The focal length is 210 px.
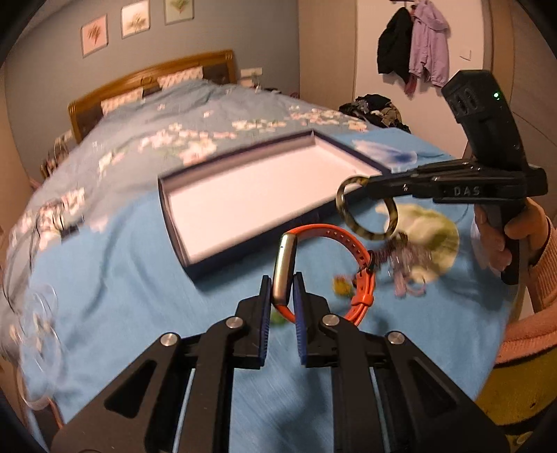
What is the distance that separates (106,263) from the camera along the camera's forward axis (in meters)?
0.195

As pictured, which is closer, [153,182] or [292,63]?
[153,182]

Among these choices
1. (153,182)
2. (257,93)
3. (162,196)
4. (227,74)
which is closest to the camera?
(162,196)

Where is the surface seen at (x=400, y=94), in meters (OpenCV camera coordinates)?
(0.981, -1.065, 1.313)

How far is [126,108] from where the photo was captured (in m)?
1.248

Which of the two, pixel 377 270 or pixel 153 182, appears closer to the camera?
pixel 377 270

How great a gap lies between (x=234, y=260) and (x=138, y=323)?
116 mm

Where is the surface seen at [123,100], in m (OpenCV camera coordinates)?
(-1.401, -1.106, 1.277)

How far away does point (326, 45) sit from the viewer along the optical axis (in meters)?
1.624

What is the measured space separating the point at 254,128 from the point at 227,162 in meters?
0.522

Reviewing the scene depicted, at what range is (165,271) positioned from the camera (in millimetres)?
196

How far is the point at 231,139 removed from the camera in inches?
23.98

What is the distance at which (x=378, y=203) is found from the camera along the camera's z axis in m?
0.267

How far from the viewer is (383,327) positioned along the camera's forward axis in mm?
151

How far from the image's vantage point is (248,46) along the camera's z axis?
1708 millimetres

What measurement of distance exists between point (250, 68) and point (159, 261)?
2.485 metres

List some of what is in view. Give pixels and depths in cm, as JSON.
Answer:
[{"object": "wall", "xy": [377, 82], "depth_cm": 143.6}, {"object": "orange-strapped watch", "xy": [352, 251], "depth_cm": 13.6}]

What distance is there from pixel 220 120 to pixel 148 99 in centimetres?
113.3
